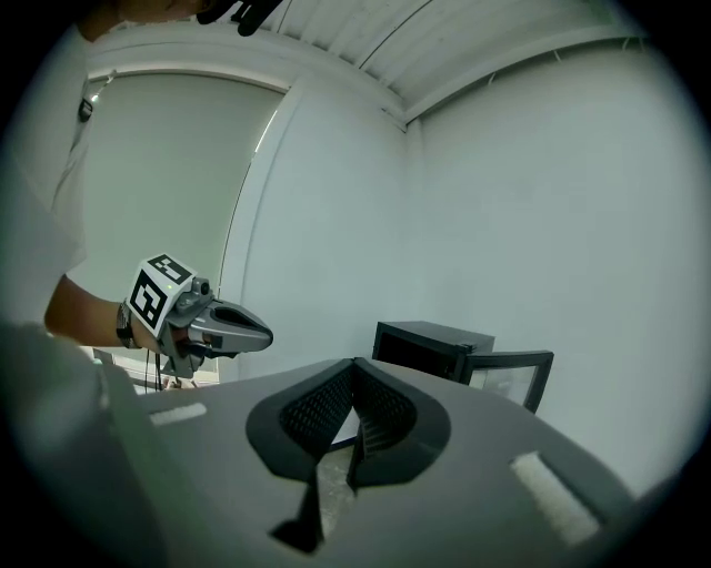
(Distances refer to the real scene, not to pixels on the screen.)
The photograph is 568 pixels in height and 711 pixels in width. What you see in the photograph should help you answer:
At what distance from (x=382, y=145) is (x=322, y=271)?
1054mm

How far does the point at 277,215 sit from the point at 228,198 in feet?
1.14

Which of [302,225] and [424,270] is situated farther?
[424,270]

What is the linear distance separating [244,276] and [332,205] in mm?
572

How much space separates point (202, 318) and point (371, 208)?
101.3 cm

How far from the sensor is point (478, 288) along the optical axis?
734 mm

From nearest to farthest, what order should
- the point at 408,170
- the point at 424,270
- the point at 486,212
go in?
the point at 486,212, the point at 424,270, the point at 408,170

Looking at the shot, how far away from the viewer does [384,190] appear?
1.05 metres

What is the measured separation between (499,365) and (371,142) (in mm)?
1415

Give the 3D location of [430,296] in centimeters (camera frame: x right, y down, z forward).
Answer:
(44.0, 9.6, 94.3)

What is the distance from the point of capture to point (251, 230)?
66.5 cm

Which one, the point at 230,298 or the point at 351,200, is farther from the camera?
the point at 351,200

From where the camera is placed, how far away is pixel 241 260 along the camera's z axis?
2.128 feet

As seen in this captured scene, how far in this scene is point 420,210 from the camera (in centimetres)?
105.8

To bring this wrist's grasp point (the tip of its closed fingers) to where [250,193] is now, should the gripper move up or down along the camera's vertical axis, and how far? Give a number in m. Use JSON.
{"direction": "up", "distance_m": 0.456}

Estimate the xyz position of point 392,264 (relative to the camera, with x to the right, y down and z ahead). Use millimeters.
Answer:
(239, -105, 1080)

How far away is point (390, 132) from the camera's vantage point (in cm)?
110.1

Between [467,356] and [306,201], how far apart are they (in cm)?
91.2

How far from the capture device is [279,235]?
0.73 meters

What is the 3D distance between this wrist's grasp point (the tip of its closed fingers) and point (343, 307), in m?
0.81

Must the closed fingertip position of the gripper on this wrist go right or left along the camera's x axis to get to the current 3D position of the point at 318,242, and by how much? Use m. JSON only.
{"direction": "left", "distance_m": 0.185}

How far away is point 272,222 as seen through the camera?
0.72 meters

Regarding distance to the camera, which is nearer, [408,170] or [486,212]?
[486,212]

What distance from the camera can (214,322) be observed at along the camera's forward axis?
169 mm

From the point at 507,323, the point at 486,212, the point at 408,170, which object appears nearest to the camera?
the point at 507,323

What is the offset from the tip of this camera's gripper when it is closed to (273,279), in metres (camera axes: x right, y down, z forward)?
(-0.371, -0.060, 0.619)

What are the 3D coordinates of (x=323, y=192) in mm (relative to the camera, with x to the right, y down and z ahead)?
(-175, -478, 840)
